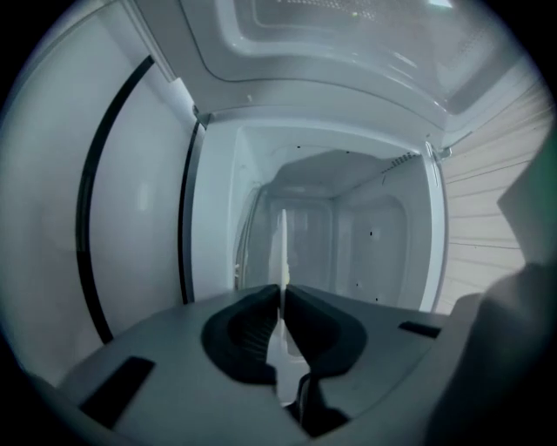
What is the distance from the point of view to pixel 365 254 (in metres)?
0.194

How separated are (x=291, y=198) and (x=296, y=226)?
2.70 inches

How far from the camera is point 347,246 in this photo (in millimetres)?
245

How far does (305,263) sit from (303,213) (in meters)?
0.121

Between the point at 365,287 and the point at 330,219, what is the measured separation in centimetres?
16.3

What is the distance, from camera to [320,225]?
0.303 meters

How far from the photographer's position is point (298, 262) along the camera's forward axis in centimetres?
30.8

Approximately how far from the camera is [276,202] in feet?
0.987

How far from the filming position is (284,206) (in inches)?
11.94

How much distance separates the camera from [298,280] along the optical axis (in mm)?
306

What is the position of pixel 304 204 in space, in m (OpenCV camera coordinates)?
(0.061, -0.041, 0.303)

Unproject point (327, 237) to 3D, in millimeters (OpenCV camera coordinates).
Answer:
(118, 38, 302)

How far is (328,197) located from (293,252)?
151mm

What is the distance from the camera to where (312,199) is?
294 millimetres

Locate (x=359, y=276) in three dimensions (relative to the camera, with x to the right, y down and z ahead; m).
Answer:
(0.147, 0.099, 0.205)

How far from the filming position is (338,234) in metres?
0.276

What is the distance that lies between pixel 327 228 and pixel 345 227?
2.19 inches
